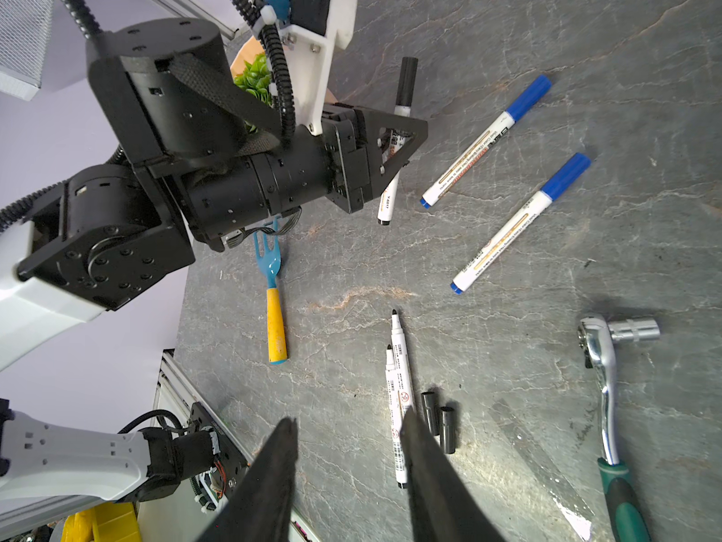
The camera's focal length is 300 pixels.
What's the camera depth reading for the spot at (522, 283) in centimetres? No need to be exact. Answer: ~26 cm.
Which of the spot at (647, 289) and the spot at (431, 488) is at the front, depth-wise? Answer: The spot at (431, 488).
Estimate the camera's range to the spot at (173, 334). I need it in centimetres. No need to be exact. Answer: ~74 cm.
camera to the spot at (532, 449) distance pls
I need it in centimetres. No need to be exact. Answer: ~25 cm.
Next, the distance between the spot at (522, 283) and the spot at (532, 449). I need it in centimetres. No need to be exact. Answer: ~12 cm.
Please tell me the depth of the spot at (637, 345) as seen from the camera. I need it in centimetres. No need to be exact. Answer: ~21 cm.
